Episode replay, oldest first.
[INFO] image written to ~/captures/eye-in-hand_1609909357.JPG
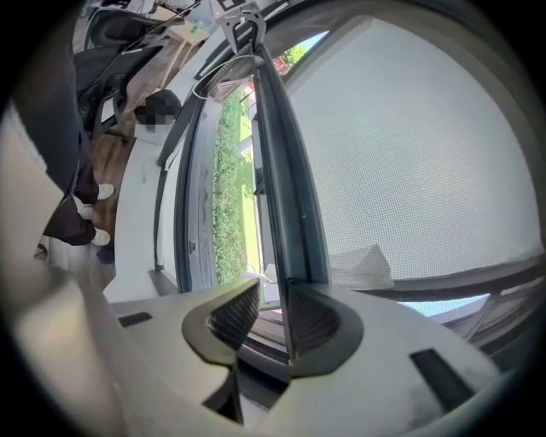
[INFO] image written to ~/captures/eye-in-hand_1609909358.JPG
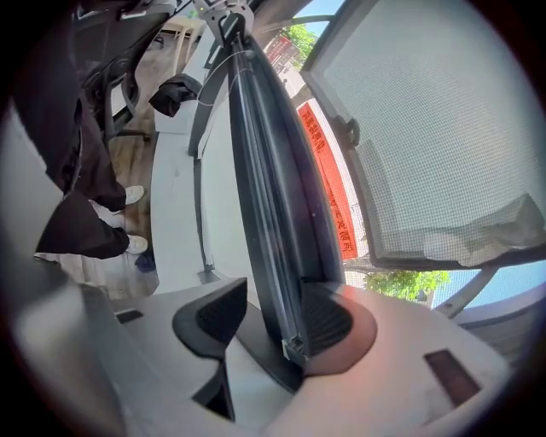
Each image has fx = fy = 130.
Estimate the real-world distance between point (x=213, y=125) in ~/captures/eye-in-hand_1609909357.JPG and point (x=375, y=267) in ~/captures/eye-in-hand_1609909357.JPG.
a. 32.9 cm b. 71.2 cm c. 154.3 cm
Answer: b
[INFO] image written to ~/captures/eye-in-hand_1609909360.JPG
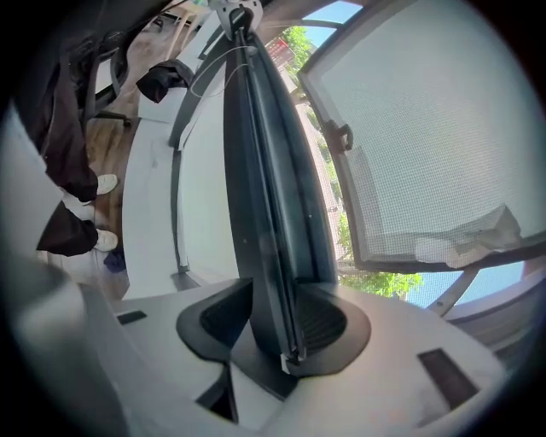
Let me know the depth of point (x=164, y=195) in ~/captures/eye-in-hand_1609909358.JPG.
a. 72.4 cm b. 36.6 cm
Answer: a
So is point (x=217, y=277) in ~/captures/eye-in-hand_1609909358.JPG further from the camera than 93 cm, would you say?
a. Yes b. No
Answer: b
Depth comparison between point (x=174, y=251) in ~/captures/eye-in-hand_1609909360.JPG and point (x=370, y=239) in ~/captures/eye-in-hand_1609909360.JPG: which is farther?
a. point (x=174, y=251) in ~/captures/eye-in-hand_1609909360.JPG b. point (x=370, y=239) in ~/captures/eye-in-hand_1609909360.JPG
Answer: a
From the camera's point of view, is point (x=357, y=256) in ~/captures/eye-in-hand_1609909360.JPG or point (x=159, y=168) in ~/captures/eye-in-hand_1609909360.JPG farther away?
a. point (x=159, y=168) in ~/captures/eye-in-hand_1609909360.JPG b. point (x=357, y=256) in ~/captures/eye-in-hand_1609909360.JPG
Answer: a
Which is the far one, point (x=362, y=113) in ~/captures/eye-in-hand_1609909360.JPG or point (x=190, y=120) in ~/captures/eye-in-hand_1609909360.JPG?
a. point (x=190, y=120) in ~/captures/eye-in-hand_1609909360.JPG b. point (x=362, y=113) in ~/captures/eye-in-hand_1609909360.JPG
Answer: a
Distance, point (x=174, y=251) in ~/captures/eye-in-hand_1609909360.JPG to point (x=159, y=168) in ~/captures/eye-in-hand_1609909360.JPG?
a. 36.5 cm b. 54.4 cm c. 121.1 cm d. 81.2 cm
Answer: b
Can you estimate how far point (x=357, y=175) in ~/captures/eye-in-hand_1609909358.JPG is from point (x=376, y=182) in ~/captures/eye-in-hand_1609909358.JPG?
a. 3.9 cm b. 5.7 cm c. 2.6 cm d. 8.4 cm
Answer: b
